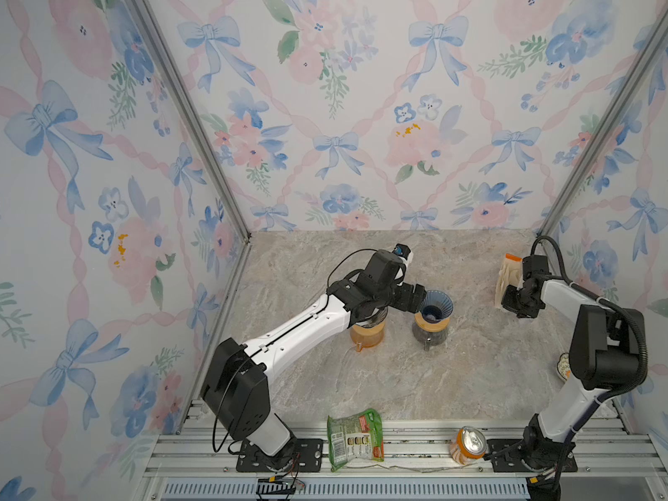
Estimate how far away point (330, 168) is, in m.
1.046
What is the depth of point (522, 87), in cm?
86.3
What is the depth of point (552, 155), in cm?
101.5
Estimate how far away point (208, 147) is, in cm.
95.6
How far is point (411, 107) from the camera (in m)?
0.904
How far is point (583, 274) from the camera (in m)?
1.042
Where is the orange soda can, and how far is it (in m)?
(468, 438), 0.682 m
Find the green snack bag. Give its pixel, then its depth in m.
(357, 436), 0.751 m
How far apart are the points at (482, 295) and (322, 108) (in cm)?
76.8
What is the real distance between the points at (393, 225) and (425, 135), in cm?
38.1
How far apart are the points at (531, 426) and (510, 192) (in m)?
0.771
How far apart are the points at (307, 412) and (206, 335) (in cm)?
43.6
